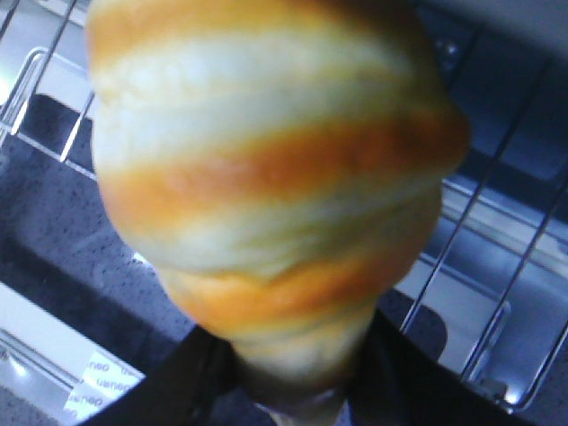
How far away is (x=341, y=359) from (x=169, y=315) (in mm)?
172

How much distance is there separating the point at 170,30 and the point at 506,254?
16.2 cm

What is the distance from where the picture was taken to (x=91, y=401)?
0.203 meters

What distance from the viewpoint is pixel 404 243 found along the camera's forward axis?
7.6cm

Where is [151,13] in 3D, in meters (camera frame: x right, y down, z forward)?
(-0.019, -0.029, 0.065)

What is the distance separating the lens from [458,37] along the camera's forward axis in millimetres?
192

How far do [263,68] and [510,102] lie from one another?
0.158 meters

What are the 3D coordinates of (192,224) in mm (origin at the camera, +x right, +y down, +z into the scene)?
(-13, 2, 65)

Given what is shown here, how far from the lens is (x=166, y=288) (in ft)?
0.267

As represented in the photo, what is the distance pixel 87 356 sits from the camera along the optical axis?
0.671ft

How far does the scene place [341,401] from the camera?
0.265 ft

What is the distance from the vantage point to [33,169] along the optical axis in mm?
249

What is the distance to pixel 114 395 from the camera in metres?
0.202

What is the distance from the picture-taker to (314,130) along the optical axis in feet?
0.208

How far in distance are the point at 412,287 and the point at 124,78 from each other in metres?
0.150

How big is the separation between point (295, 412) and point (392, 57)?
69 mm

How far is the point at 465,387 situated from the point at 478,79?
0.156 m

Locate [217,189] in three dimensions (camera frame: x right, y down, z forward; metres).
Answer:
(-0.009, -0.003, 0.062)
